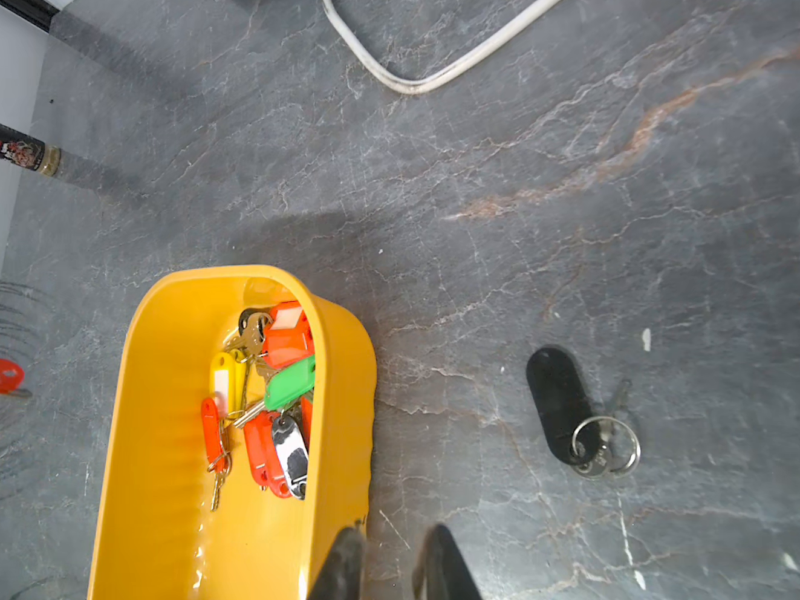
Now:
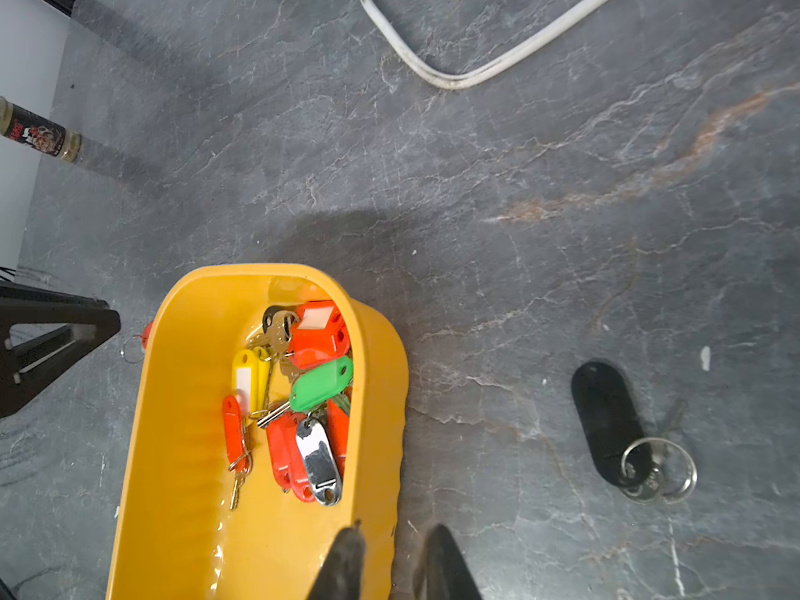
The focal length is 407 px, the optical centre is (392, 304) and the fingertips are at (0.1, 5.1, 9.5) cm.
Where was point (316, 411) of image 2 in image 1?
[290, 409]
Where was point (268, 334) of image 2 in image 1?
[243, 336]
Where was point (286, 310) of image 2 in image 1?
[260, 312]
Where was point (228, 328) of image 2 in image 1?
[205, 332]
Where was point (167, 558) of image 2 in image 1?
[148, 560]
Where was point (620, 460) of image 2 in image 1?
[571, 440]
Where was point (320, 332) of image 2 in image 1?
[292, 332]
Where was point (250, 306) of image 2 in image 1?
[226, 310]
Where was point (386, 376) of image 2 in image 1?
[350, 372]
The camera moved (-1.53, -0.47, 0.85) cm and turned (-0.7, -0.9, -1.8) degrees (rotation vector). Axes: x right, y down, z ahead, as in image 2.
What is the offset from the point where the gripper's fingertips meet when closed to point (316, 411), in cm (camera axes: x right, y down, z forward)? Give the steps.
In image 1: (290, 409)
Lens distortion: small
Corrected for the turn = (290, 409) rotated by (0.7, 0.9, 1.8) degrees = (294, 400)
Disparity in x = 294 - 316 = -22 px
Pixels from centre = 294 - 392 = -98 px
Depth = (focal length · move right - pixels from centre · move ahead) / disparity = (407 · (-1.53) - (-98) · 0.85) / (-22) = (-622.71 - (-83.3)) / (-22) = -539.41 / (-22) = 24.5 cm
Right of the camera ≈ -4.6 cm
Down from the camera ≈ 6.0 cm
Offset = (right, down, depth) - fingertips = (-4.6, 6.0, 24.5) - (0.1, 5.1, 9.5) = (-4.7, 0.9, 15.0) cm
Would the fingertips close on that exact spot? no
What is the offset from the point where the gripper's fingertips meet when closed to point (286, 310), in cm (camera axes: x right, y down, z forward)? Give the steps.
In image 1: (260, 312)
Lens distortion: small
Corrected for the turn = (260, 312) rotated by (0.7, 0.9, 1.8) degrees = (267, 303)
Disparity in x = 267 - 286 = -19 px
Pixels from centre = 267 - 392 = -125 px
Depth = (focal length · move right - pixels from centre · move ahead) / disparity = (407 · (-1.53) - (-125) · 0.85) / (-19) = (-622.71 - (-106.25)) / (-19) = -516.46 / (-19) = 27.2 cm
Right of the camera = (x - centre x) · depth / focal length = (286 - 392) · 27.2 / 407 = -7.1 cm
Down from the camera = (y - centre y) · depth / focal length = (310 - 304) · 27.2 / 407 = 0.4 cm
Offset = (right, down, depth) - fingertips = (-7.1, 0.4, 27.2) - (0.1, 5.1, 9.5) = (-7.2, -4.7, 17.7) cm
Would the fingertips close on that exact spot? no
